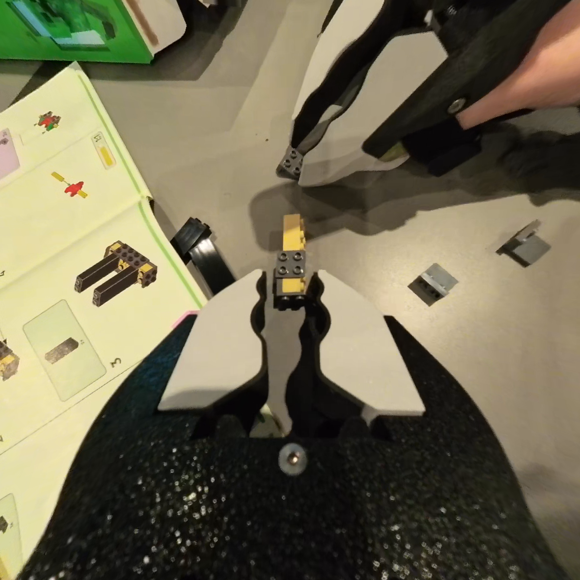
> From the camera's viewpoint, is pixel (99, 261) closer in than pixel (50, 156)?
yes
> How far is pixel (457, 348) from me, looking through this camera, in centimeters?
Approximately 12.6 cm.
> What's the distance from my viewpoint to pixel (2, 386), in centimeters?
Estimated at 14.7 cm.
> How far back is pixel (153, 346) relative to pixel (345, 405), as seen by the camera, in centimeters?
Around 7.9 cm deeper.
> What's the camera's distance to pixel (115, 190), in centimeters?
Approximately 19.0 cm.
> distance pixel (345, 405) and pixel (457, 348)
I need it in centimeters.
About 9.2 cm.
